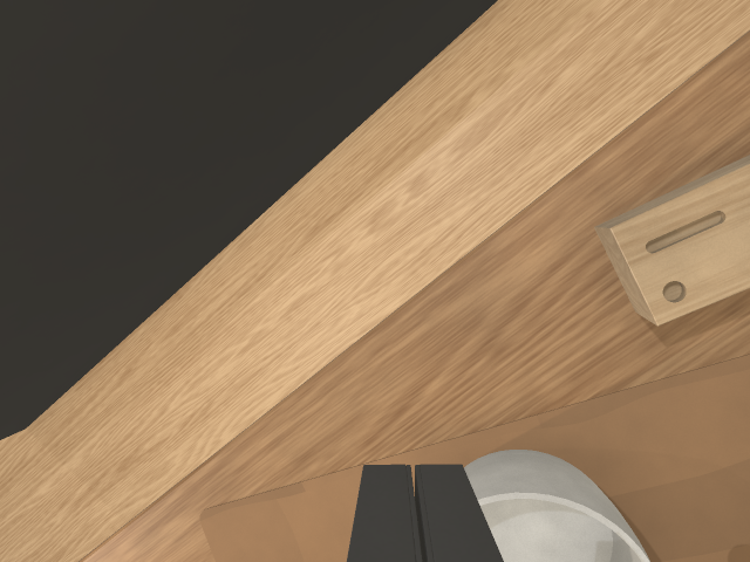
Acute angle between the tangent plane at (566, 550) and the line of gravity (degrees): 90
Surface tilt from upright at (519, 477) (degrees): 4
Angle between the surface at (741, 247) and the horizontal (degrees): 0
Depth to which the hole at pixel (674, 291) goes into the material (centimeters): 0.7
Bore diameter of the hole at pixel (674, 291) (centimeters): 1.1
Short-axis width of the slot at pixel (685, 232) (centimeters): 0.7
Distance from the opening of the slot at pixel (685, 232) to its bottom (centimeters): 0.6
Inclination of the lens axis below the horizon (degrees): 77
